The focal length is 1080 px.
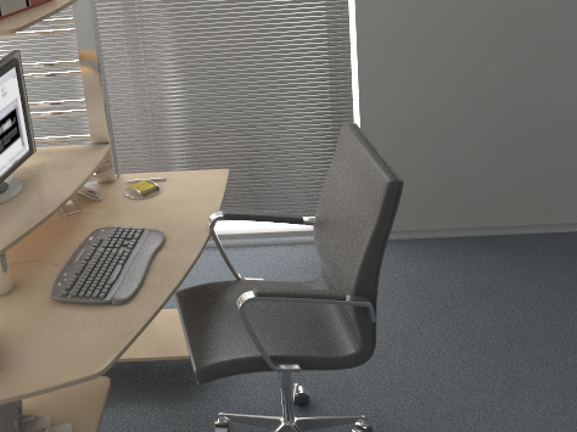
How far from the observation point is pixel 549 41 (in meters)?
4.59

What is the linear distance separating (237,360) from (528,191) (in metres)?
2.15

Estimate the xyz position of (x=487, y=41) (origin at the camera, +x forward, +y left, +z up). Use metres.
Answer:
(4.59, -0.84, 0.74)

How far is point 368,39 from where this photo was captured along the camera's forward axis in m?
4.59

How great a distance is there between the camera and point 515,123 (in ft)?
15.6

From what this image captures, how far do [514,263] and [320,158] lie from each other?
958 millimetres

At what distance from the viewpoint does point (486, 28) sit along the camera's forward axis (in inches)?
180

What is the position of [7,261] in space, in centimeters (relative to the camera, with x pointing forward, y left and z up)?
(324, 85, -14)

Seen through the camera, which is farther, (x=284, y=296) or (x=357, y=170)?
(x=357, y=170)

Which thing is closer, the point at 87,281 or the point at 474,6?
the point at 87,281

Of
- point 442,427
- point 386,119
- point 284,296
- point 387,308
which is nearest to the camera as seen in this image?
point 284,296

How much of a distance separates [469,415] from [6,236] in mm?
1695

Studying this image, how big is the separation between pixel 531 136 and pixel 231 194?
1.36 meters

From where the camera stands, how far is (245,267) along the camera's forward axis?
15.9ft

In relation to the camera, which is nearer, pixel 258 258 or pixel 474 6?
pixel 474 6

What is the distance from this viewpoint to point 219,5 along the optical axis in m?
4.61

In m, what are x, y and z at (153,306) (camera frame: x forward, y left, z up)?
(3.15, 0.39, -0.26)

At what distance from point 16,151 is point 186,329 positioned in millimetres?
845

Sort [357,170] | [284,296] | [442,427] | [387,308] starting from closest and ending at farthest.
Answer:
[284,296], [357,170], [442,427], [387,308]

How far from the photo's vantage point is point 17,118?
11.7 ft

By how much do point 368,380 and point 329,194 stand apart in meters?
0.87

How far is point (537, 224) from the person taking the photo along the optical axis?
4.97m

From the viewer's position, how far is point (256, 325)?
11.1 ft
